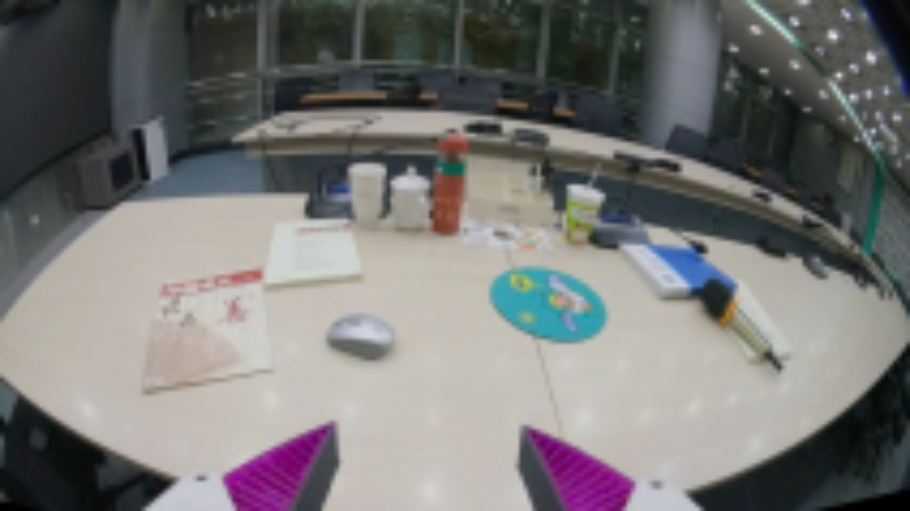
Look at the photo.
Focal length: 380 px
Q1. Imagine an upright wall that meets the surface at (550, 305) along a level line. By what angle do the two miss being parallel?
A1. 89 deg

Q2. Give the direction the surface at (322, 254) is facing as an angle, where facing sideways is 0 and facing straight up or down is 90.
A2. 89 deg

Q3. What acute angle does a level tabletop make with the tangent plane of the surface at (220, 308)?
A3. 1 deg

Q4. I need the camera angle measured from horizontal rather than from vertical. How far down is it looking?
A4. 29 deg

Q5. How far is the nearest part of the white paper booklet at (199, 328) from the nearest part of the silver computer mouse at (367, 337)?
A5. 9 centimeters

